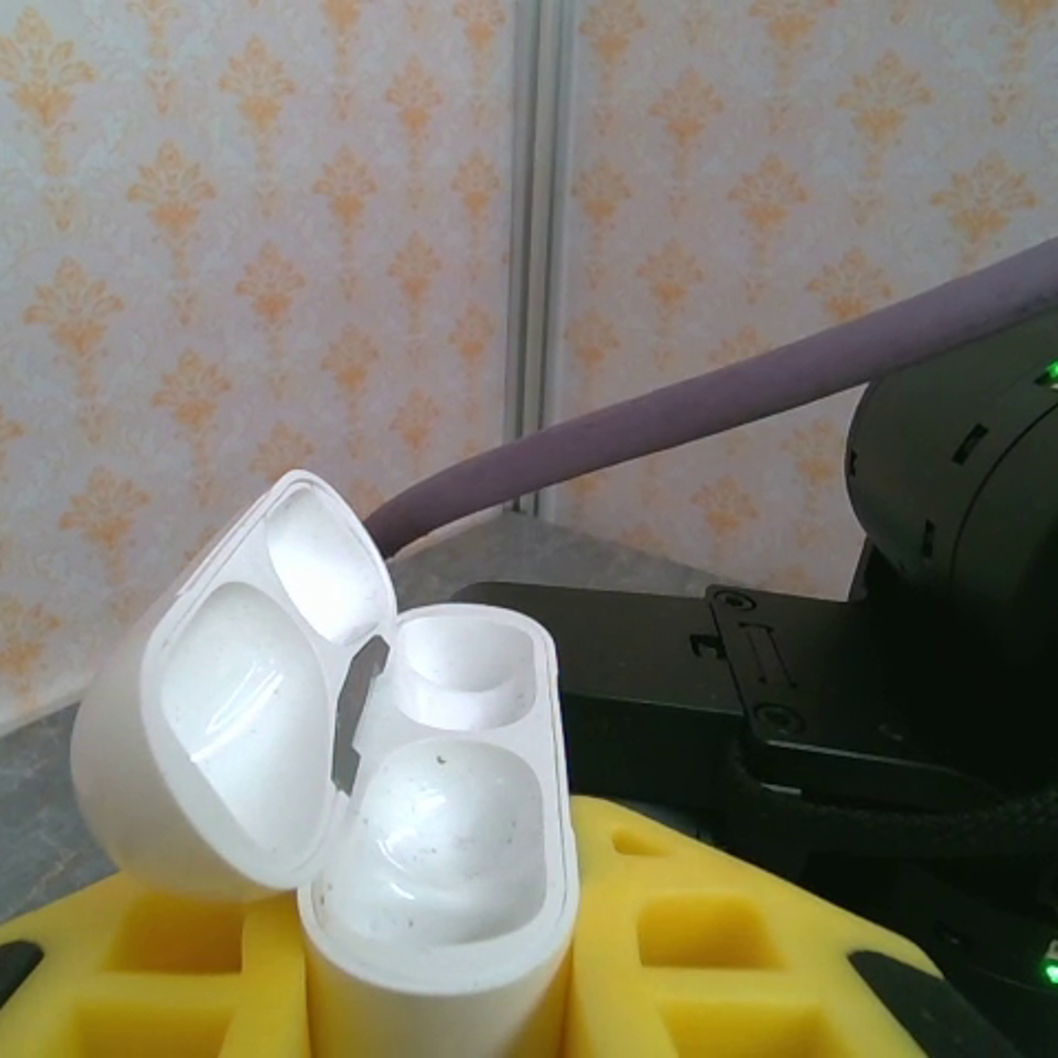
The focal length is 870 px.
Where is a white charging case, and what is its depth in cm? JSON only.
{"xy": [281, 732], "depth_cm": 7.0}
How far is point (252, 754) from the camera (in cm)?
6.5
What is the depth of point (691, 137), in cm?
66.4
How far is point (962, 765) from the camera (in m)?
0.11
